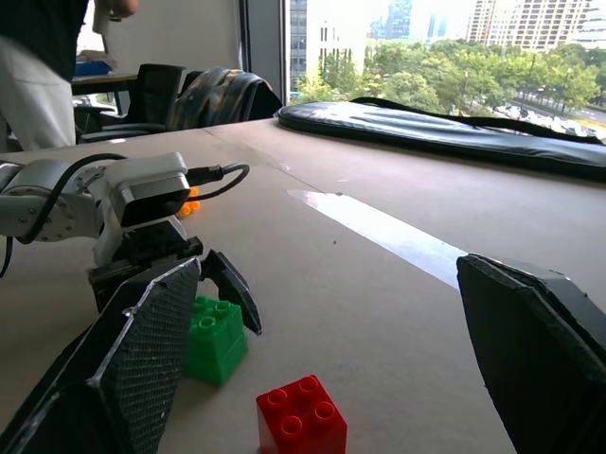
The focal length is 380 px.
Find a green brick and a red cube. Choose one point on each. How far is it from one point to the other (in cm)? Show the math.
Green brick: pixel (218, 347), depth ≈ 21.1 cm
Red cube: pixel (301, 421), depth ≈ 15.9 cm
Difference in the image plane ≈ 4.9 cm
Depth difference = 21.1 - 15.9 = 5.2 cm
Straight-line distance = √(difference in the image plane² + depth difference²) = √(4.9² + 5.2²) = 7.1 cm
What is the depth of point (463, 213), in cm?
42.3
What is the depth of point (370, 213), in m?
0.426
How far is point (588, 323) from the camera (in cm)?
6.3
